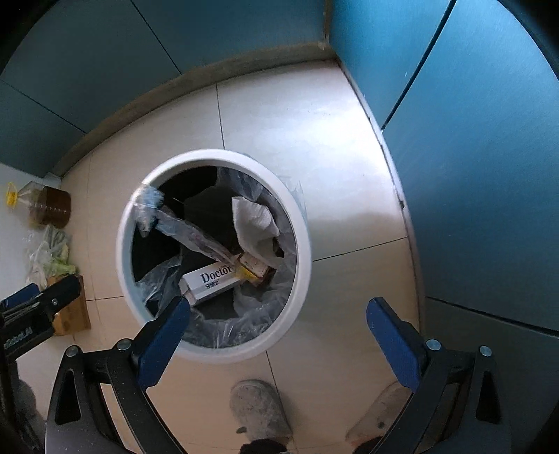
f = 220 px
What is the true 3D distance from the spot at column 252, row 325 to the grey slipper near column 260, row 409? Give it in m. 0.319 metres
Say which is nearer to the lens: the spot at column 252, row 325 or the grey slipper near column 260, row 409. the spot at column 252, row 325
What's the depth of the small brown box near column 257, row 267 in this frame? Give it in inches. 13.2 inches
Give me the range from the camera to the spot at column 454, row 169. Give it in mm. 201 millimetres
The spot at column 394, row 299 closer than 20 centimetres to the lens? no
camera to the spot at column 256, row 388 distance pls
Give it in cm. 39.2 centimetres
